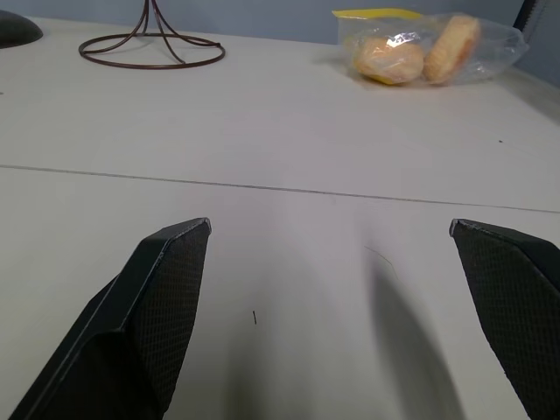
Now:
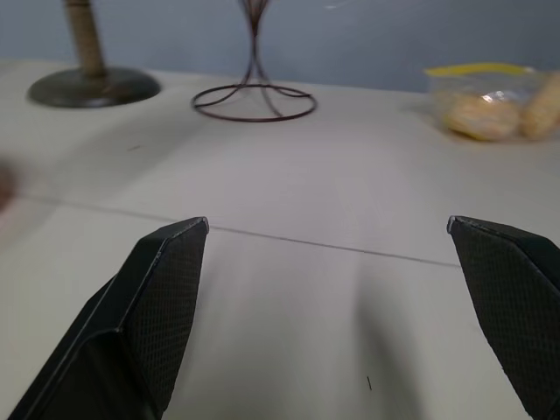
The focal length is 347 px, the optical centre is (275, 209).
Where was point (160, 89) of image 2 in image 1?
[41, 34]
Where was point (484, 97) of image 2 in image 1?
[390, 39]
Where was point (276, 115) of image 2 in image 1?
[179, 62]
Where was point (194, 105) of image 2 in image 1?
[83, 52]
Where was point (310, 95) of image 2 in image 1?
[218, 44]
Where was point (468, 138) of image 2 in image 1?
[378, 84]
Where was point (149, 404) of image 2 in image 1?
on the gripper
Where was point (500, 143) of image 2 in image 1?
[407, 89]
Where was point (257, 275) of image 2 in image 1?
[150, 221]
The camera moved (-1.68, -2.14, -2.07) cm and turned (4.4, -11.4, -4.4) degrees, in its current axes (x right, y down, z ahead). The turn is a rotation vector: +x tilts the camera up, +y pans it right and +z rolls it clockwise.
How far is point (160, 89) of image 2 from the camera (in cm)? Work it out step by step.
Match in image 1: (41, 34)
Lens distortion: small
With the camera's turn undone = (41, 34) rotated by (-4.4, 11.4, 4.4) degrees = (147, 69)
Disparity in y = 69 - 89 = -20 px
Pixels from centre = 69 - 209 = -140 px
Depth = (focal length * move down - pixels from centre * move ahead) / disparity = (347 * (-2.14) - (-140) * (-2.07)) / (-20) = (-742.58 - 289.8) / (-20) = -1032.38 / (-20) = 51.6 cm
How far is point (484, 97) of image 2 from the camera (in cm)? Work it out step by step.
Match in image 1: (390, 39)
Lens distortion: small
With the camera's turn undone = (390, 39) rotated by (-4.4, 11.4, 4.4) degrees = (480, 69)
Disparity in y = 69 - 97 = -28 px
Pixels from centre = 69 - 209 = -140 px
Depth = (focal length * move down - pixels from centre * move ahead) / disparity = (347 * (-2.14) - (-140) * (-2.07)) / (-28) = (-742.58 - 289.8) / (-28) = -1032.38 / (-28) = 36.9 cm
